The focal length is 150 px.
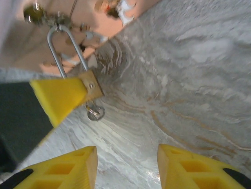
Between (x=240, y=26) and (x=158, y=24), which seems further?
(x=158, y=24)

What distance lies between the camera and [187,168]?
73 millimetres

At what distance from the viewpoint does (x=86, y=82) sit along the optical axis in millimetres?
129

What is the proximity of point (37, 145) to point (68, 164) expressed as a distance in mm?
44

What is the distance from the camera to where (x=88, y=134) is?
184 mm

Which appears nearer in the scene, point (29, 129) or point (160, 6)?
point (29, 129)

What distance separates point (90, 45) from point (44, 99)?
9.7cm

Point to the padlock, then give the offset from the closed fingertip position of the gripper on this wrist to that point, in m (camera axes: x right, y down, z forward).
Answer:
(93, 87), offset (-0.029, -0.041, 0.037)

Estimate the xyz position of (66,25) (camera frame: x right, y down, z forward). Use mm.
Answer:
(-54, -62, 137)

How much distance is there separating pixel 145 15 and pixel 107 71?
68mm

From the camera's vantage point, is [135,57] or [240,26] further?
[135,57]

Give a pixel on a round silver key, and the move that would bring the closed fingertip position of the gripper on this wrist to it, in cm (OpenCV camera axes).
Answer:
(96,113), offset (-2.7, -1.9, 4.2)

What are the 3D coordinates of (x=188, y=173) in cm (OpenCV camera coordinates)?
(2.5, 3.1, 6.0)

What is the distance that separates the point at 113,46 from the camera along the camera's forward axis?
0.167m

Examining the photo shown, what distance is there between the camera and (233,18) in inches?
3.73

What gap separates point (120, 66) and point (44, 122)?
3.46 inches

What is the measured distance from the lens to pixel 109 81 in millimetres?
167

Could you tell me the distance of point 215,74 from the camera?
0.098m

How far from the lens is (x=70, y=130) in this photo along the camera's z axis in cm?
21.3
